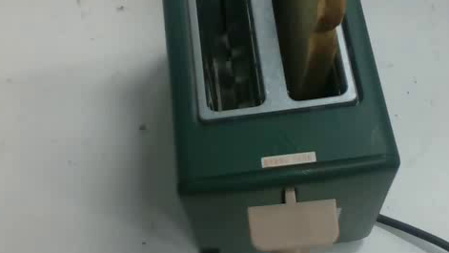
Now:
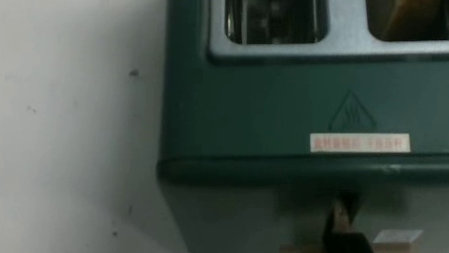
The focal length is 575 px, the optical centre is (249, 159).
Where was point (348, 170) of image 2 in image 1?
[284, 175]
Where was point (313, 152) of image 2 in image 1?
[263, 168]
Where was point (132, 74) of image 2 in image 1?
[141, 129]
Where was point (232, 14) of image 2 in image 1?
[210, 91]
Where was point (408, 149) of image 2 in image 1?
[315, 160]
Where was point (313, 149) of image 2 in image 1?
[263, 166]
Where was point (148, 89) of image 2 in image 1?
[154, 137]
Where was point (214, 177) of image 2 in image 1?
[210, 187]
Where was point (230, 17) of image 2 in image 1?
[208, 94]
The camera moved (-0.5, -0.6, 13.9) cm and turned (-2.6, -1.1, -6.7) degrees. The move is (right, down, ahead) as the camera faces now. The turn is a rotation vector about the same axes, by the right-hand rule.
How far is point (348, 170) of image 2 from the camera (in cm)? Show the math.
Match in image 1: (284, 175)
Lens distortion: small
Corrected for the turn = (284, 175) rotated by (2.6, 1.1, 6.7) degrees = (294, 154)
Disparity in x = 294 - 348 = -54 px
Pixels from centre = 294 - 249 = 45 px
Depth = (focal length × move right - pixels from centre × move ahead) / disparity = (575 × (-0.5) - 45 × 13.9) / (-54) = (-287.5 - 625.5) / (-54) = -913 / (-54) = 16.9 cm
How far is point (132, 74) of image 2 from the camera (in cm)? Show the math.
Match in image 1: (141, 129)
Lens distortion: small
Corrected for the turn = (141, 129) rotated by (2.6, 1.1, 6.7) degrees = (158, 91)
Disparity in x = 158 - 132 = 26 px
Pixels from centre = 158 - 249 = -91 px
Depth = (focal length × move right - pixels from centre × move ahead) / disparity = (575 × (-0.5) - (-91) × 13.9) / 26 = (-287.5 - (-1264.9)) / 26 = 977.4 / 26 = 37.6 cm
